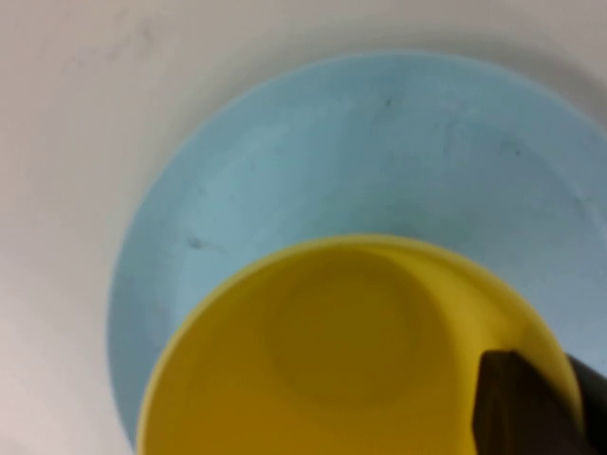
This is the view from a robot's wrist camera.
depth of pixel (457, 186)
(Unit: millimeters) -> 207 mm from the camera.
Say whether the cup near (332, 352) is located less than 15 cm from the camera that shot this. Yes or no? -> No
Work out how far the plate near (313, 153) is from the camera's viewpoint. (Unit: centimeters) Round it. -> 21 cm, roughly.
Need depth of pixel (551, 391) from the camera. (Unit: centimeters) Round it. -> That's 10 cm.
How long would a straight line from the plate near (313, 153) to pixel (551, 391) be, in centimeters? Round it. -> About 13 cm.
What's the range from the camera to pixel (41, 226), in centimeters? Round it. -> I'd say 23 cm.
